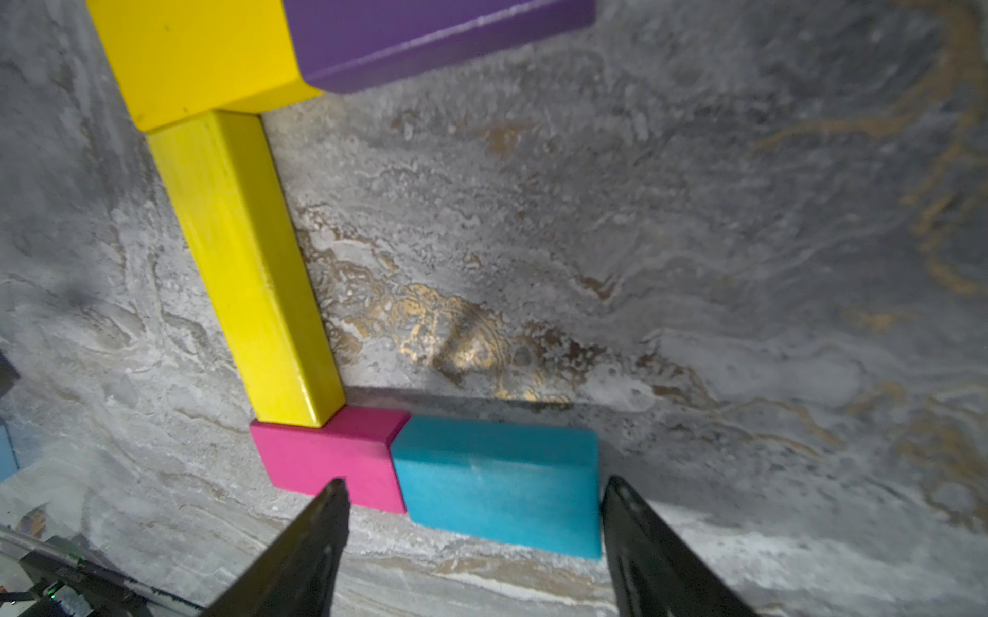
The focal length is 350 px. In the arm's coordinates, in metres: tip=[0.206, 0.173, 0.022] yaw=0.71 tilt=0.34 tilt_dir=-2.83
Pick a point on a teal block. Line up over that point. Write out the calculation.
Teal block: at (497, 475)
Spot straight below the gripper: (484, 490)
Error right in the picture ≈ 0.004 m
Error up in the picture ≈ 0.006 m
Picture right, in the arm's axes = (cos(yaw), sin(yaw)) = (cos(0.71), sin(0.71)) = (0.758, 0.652)
Picture up, in the arm's axes = (-sin(yaw), cos(yaw)) = (-0.652, 0.758)
Move = error right × picture right + error up × picture up = 0.004 × (0.758, 0.652) + 0.006 × (-0.652, 0.758) = (-0.001, 0.007) m
New position = tip + move = (0.206, 0.173) + (-0.001, 0.007) = (0.205, 0.180) m
Length of the move = √((-0.001)² + 0.007²) = 0.007 m
Lined up before moving (within 0.02 m)? 0.007 < 0.02, so yes
